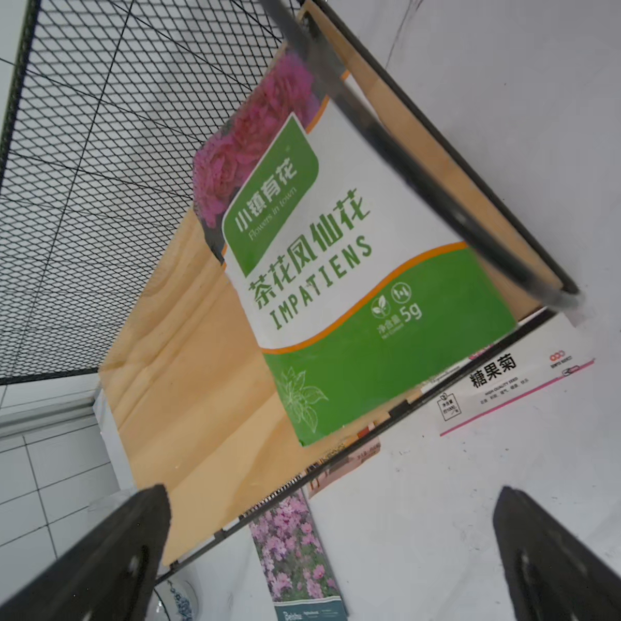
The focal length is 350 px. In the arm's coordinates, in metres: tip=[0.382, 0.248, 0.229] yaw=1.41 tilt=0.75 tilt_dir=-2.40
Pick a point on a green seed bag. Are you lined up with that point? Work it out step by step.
Green seed bag: at (364, 279)
Where the gripper would land if lowered straight down: (497, 376)
Offset right in the picture ≈ -0.017 m
Offset up in the picture ≈ 0.061 m
Picture right, in the arm's axes = (cos(yaw), sin(yaw)) = (cos(1.41), sin(1.41)) = (0.160, 0.987)
Picture up, in the arm's axes = (-sin(yaw), cos(yaw)) = (-0.987, 0.160)
Move = offset right * picture right + offset up * picture up = -0.017 * (0.160, 0.987) + 0.061 * (-0.987, 0.160) = (-0.063, -0.007) m
Goal = tip + move = (0.382, 0.248) + (-0.063, -0.007) = (0.319, 0.241) m
Distance to move = sqrt((-0.063)^2 + (-0.007)^2) = 0.063 m
Lined up (within 0.02 m)? 0.063 >= 0.02, so no
